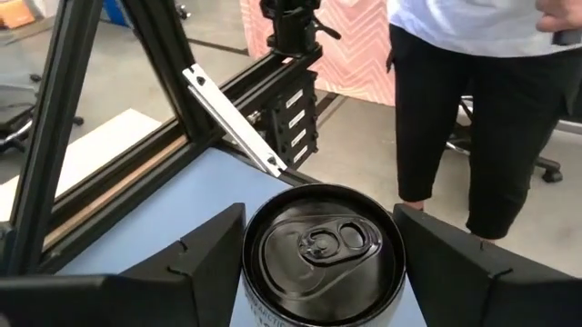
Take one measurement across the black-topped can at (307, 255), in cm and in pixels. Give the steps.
True size ≈ 5.1 cm
Edge pixels: (243, 255), (404, 255)
Size in the image = 404 - 243 = 161 px
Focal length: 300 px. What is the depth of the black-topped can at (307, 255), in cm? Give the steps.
Distance = focal length · true size / size in the image = 300 · 5.1 / 161 = 9.5 cm
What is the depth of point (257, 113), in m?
0.485
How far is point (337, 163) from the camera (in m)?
1.613
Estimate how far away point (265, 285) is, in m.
0.090
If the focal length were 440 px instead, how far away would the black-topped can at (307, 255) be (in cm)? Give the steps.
Distance = focal length · true size / size in the image = 440 · 5.1 / 161 = 13.9 cm
